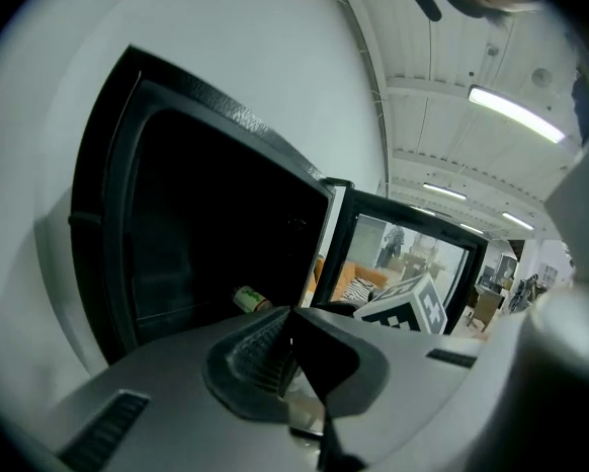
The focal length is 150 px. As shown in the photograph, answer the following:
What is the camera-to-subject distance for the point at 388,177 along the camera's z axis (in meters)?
3.24

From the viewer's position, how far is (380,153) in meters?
2.19

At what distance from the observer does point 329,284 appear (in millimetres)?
316

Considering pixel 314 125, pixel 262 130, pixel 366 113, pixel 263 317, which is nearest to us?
pixel 263 317

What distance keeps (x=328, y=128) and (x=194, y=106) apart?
36.89 inches

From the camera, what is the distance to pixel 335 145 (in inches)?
36.17

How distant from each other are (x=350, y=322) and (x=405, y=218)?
281mm

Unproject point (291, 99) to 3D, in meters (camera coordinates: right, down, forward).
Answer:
(-0.004, -0.566, 0.506)

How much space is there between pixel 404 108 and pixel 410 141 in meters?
0.70

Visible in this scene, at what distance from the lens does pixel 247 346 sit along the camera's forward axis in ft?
0.21

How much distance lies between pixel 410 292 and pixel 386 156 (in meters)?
3.36

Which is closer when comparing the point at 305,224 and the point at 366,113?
the point at 305,224

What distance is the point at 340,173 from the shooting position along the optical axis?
1.12 meters

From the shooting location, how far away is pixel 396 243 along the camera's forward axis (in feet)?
1.01

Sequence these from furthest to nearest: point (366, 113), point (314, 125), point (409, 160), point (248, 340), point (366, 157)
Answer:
point (409, 160) → point (366, 157) → point (366, 113) → point (314, 125) → point (248, 340)

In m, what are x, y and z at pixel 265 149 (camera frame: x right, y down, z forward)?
(-0.029, -0.088, 0.140)

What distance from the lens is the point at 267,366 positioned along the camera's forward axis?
78mm

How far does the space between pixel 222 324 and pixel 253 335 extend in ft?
0.07

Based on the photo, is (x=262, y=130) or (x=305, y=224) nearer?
(x=262, y=130)

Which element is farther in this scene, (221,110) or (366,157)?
(366,157)

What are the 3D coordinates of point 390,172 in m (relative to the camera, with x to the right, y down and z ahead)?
(2.149, -1.401, 2.976)

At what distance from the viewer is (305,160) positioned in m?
0.20

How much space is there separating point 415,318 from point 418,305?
13 millimetres
